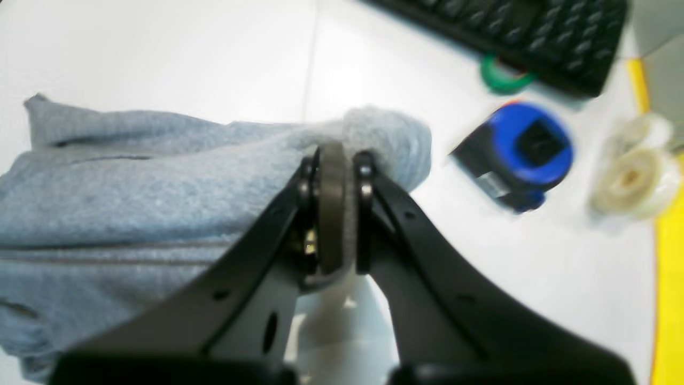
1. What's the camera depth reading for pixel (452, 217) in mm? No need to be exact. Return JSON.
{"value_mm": 276}
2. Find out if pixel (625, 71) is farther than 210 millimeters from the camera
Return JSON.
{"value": true}
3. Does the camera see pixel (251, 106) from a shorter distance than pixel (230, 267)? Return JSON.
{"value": false}
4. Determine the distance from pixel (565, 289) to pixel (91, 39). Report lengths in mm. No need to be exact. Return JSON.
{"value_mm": 533}
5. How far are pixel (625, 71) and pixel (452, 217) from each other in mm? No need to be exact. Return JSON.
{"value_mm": 255}
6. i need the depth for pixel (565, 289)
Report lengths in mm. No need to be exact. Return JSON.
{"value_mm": 268}
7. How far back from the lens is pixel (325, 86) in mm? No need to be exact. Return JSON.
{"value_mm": 299}
